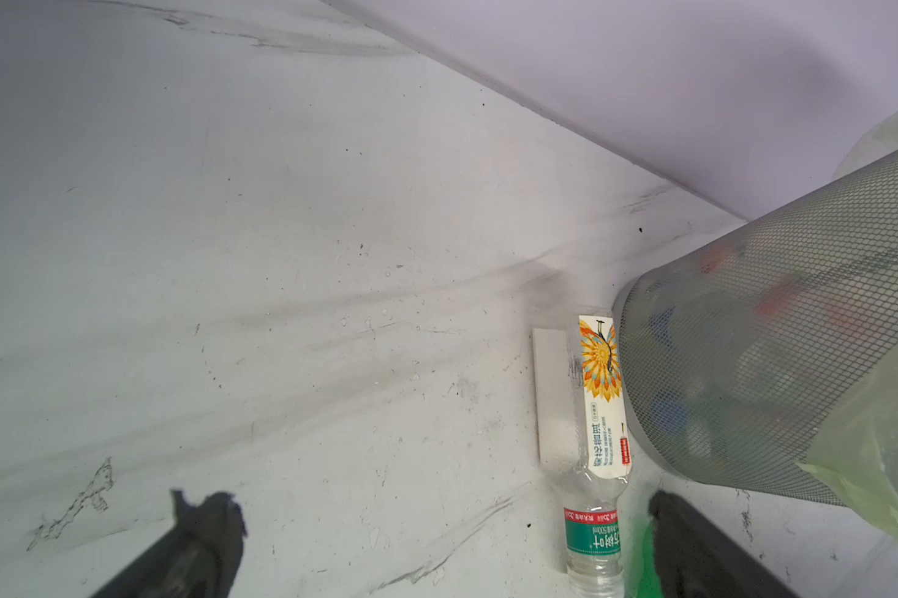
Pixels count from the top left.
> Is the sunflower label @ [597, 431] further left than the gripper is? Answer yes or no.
no
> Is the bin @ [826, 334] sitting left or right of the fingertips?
right
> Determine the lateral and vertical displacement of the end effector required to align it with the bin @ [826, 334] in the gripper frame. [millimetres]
230 mm to the right; 53 mm down
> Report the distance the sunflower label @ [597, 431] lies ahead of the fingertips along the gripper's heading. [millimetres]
169 mm
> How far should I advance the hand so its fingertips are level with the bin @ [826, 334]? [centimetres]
15.0 cm
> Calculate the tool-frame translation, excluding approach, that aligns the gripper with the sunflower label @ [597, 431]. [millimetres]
110 mm to the right; 147 mm down
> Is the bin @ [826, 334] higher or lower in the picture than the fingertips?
higher
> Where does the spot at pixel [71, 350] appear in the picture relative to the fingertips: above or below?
above
